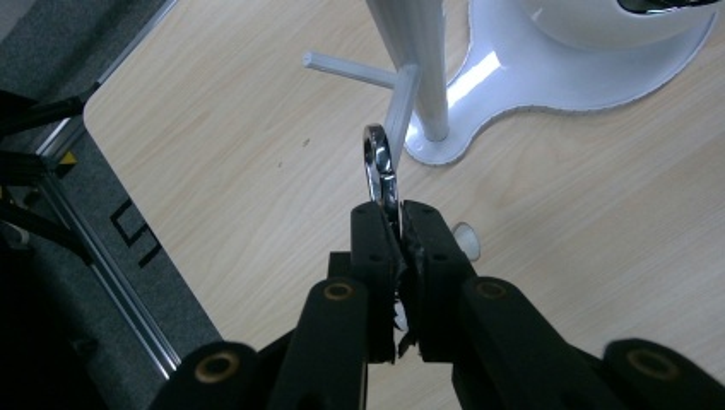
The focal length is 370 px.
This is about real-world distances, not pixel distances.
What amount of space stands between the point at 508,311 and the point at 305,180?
0.961 feet

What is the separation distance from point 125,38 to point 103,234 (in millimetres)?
634

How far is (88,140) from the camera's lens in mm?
1162

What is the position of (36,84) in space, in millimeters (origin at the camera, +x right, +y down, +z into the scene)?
(-1125, -418, 1272)

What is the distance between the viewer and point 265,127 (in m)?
0.35

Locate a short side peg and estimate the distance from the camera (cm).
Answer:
(351, 70), 17.1 cm

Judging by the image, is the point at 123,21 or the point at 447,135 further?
the point at 123,21

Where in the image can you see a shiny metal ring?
(382, 163)

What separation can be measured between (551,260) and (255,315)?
268 mm

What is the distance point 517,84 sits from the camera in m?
0.29

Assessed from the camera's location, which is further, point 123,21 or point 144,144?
point 123,21

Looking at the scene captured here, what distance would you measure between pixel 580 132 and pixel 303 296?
272 mm

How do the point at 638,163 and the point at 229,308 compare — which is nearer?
the point at 638,163

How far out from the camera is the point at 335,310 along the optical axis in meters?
0.07

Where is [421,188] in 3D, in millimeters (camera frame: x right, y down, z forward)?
(50, -14, 319)

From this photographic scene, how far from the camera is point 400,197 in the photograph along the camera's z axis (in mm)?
323

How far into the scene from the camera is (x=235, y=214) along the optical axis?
0.36 m

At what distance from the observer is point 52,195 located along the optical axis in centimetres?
118.0

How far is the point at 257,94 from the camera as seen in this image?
13.94 inches
